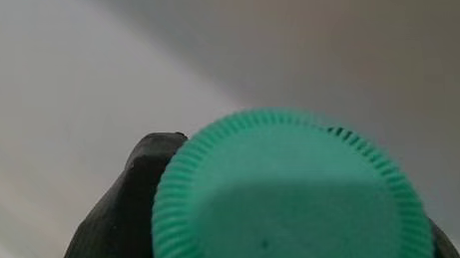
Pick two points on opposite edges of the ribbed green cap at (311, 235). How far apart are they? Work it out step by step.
Real size ≈ 4.2 cm
Endpoints: (153, 235), (431, 235)
Size in pixels = 431 − 153 = 278 px
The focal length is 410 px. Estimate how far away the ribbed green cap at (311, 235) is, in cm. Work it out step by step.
Distance from the camera = focal length × real size / size in pixels = 410 × 4.2 / 278 = 6.2 cm
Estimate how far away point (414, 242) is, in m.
0.061
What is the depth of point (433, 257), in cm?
6.2
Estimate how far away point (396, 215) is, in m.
0.061
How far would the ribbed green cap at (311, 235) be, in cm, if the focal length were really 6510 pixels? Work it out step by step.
Distance from the camera = focal length × real size / size in pixels = 6510 × 4.2 / 278 = 98.4 cm
